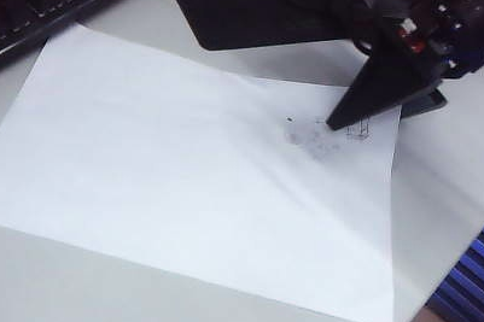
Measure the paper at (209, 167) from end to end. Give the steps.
True size ~ 29.4 cm
Edge pixels: (8, 113), (390, 216)
Apparent size = sqrt((390 - 8)**2 + (216 - 113)**2) = 396 px
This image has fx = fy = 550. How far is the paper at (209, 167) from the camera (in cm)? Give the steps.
Distance = focal length * true size / apparent size = 550 * 29.4 / 396 = 40.8 cm
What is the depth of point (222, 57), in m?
0.484
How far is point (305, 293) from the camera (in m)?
0.364
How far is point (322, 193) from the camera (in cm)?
41.8
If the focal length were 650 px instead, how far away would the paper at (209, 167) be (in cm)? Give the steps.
Distance = focal length * true size / apparent size = 650 * 29.4 / 396 = 48.3 cm
